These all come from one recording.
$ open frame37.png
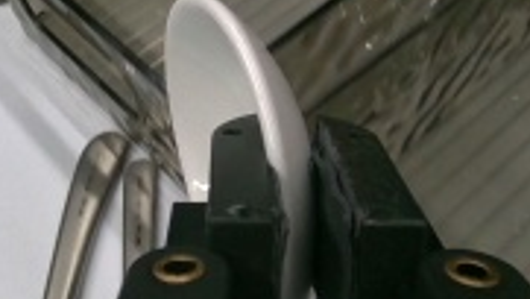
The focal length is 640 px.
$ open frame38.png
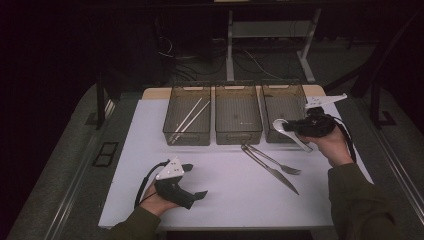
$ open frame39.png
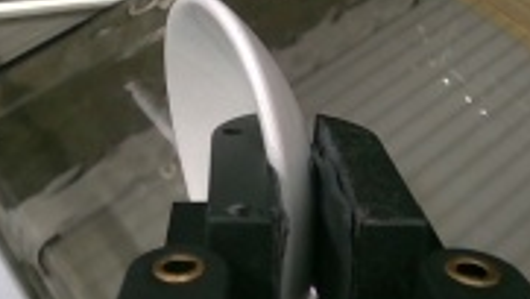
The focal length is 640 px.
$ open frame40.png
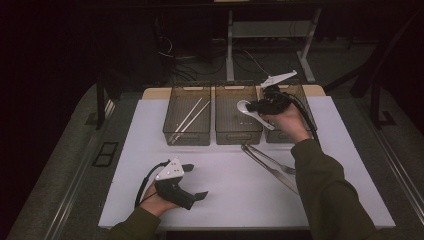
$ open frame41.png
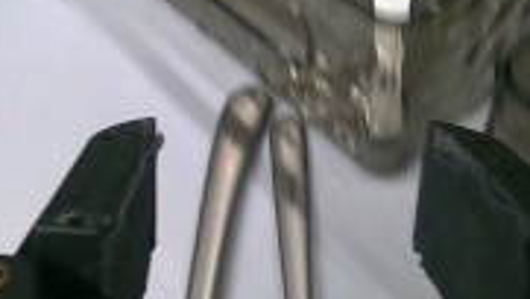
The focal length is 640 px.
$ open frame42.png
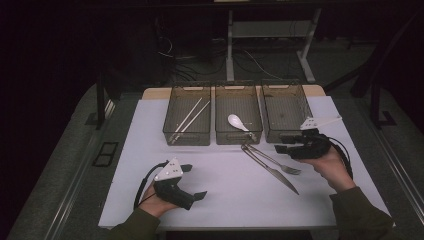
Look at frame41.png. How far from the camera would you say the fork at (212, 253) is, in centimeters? 21.1 cm.
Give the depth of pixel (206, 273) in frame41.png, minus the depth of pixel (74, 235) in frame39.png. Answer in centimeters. -4.8 cm.
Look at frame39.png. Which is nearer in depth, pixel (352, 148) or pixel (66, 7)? Pixel (352, 148).
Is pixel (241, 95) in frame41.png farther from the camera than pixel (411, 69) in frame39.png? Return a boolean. False
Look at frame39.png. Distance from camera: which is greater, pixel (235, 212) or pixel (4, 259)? Pixel (4, 259).
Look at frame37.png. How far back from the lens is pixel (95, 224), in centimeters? 23.8 cm.
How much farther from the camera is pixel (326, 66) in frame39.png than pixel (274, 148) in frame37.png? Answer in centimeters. 20.9 cm.
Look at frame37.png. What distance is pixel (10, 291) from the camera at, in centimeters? 22.8 cm.
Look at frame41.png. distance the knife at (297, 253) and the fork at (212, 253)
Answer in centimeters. 2.8 cm.
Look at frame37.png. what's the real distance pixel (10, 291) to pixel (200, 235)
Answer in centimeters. 17.2 cm.
